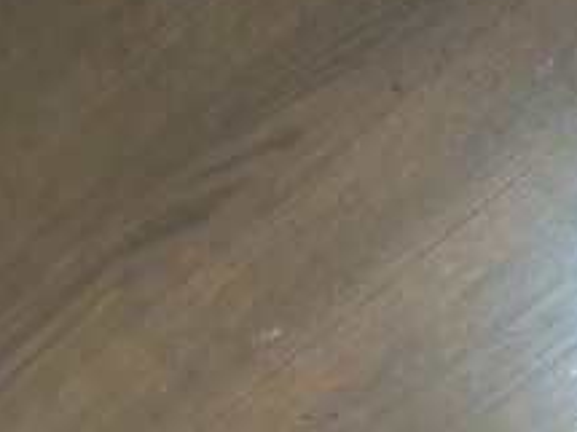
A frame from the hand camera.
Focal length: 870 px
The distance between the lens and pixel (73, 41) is 14.6 in.
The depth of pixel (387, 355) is 15.3 in.
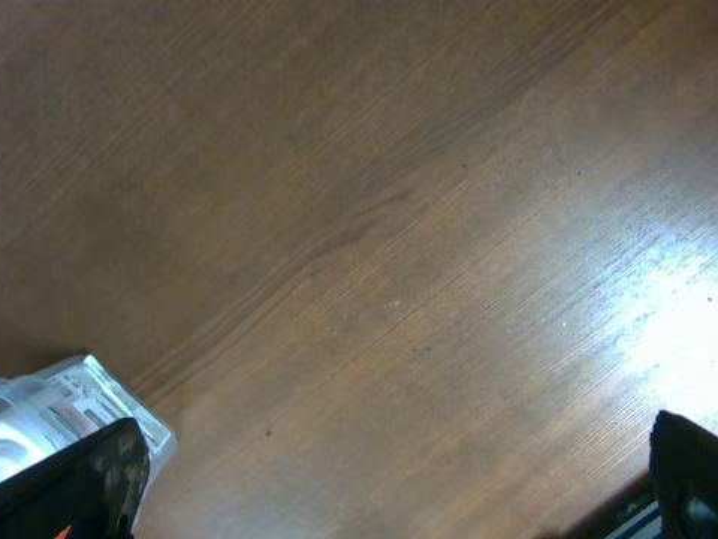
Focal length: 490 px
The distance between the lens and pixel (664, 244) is 14.5 in.
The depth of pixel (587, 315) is 15.0 in.
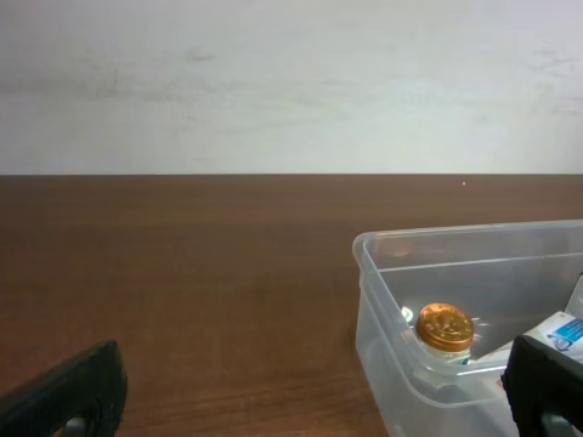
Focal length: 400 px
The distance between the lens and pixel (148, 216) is 19.8 in.
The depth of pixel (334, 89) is 22.8 in.
